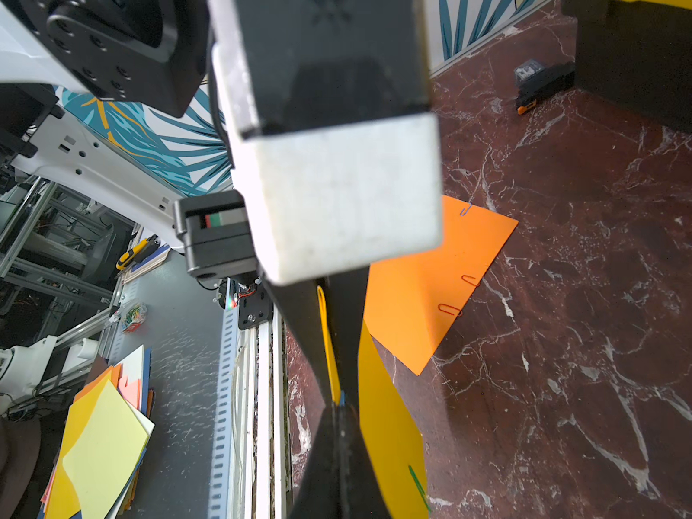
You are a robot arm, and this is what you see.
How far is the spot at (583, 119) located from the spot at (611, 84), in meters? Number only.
0.039
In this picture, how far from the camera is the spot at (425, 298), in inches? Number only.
14.9
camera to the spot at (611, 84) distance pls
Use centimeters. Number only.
34.3
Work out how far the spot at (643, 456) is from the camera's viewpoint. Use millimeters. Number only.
242
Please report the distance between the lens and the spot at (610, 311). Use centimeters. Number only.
28.6
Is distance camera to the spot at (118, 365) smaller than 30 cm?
no
